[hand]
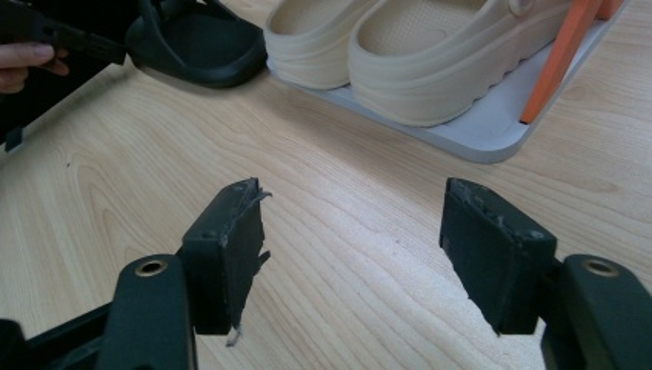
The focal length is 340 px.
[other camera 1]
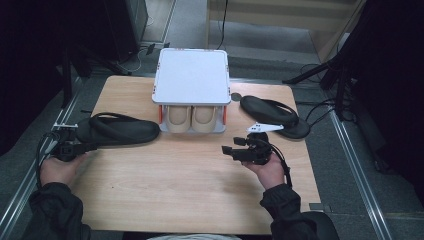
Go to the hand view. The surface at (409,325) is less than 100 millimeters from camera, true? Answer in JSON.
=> {"answer": false}
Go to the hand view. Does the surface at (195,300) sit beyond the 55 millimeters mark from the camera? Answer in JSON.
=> {"answer": true}
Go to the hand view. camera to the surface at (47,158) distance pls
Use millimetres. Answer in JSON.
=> {"answer_mm": 372}
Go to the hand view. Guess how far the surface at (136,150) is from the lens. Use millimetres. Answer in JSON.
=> {"answer_mm": 329}
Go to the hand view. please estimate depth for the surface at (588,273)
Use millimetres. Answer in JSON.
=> {"answer_mm": 62}
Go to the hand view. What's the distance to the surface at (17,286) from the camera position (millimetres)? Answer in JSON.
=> {"answer_mm": 272}
